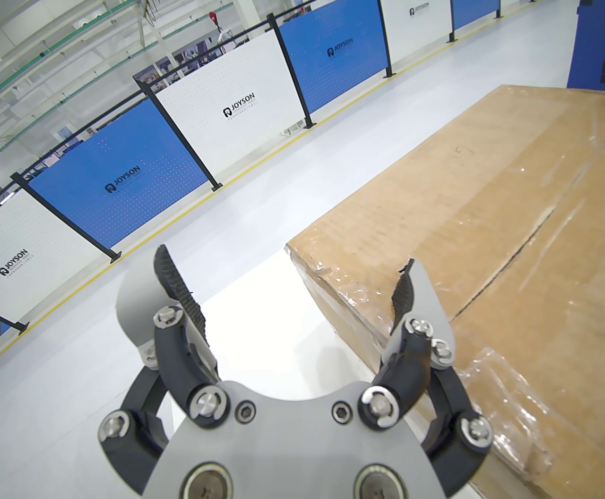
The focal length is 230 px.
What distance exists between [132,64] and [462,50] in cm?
993.6

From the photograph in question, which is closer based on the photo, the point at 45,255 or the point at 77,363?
the point at 77,363

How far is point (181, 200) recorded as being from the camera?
2676 millimetres

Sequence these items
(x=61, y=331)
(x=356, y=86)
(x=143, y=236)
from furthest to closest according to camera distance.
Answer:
1. (x=356, y=86)
2. (x=143, y=236)
3. (x=61, y=331)

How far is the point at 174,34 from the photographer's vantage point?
7425 mm

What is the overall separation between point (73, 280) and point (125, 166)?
144.8 centimetres

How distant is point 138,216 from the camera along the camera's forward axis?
2.39 meters

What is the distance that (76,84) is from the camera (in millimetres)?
6691

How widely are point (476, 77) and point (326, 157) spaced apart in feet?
5.85

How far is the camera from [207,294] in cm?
148.7

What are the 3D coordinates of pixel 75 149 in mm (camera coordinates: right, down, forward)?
(-1976, -954, 1900)

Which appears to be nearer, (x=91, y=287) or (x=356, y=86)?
(x=91, y=287)

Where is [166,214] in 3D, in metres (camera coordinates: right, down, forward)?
(-1.497, -0.473, 2.622)

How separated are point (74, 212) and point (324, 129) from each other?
274.1 cm

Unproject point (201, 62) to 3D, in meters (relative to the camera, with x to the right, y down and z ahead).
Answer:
(-0.940, -1.945, 2.180)

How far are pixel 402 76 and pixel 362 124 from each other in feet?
4.27

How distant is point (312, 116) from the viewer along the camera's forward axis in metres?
2.94

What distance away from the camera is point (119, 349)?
1.47 meters

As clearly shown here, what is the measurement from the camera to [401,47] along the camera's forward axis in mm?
2838

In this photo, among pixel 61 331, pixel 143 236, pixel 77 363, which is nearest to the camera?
pixel 77 363

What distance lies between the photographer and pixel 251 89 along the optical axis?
7.615 ft

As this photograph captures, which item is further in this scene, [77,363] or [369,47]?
[369,47]

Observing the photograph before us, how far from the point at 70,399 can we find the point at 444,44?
591.1cm
